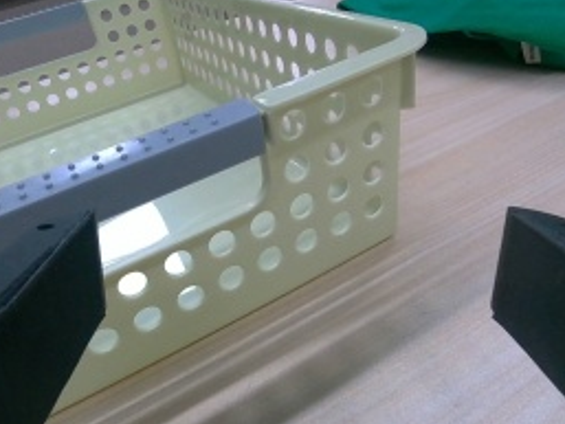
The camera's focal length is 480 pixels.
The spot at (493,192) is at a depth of 21.4 cm.
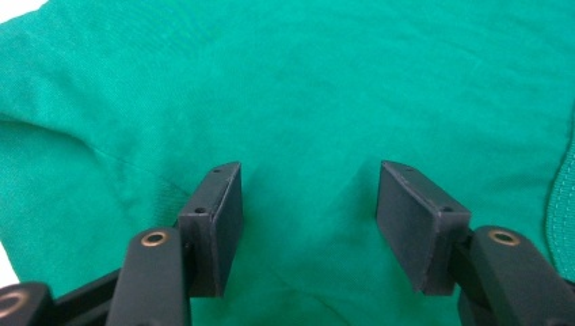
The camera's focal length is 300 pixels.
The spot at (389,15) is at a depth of 14.8 cm.
